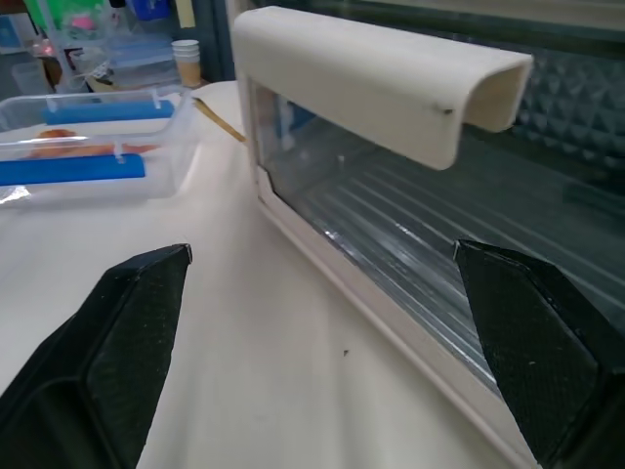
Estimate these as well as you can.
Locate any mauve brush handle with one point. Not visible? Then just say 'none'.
none
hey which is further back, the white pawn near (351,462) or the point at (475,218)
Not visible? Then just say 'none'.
none
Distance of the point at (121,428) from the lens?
Around 6.4 centimetres
